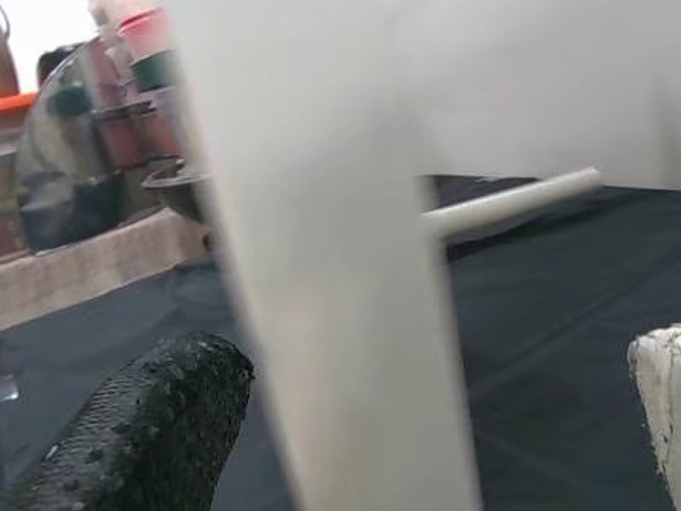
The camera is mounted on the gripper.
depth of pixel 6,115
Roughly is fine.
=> 117 cm
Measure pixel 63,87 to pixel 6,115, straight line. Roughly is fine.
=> 12 cm
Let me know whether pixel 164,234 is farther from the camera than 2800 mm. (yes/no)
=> No
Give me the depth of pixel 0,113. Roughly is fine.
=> 117 cm
